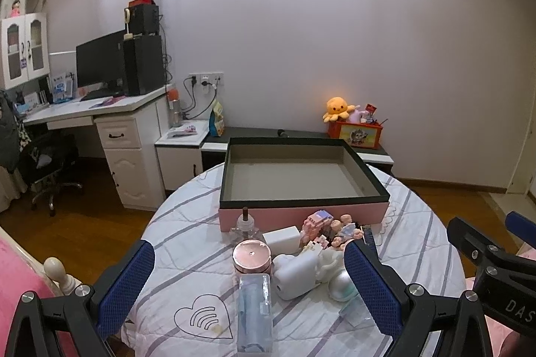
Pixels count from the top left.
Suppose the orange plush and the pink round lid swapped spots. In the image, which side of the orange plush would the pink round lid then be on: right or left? right
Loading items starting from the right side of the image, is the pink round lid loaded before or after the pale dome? after
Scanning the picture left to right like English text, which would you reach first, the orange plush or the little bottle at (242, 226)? the little bottle
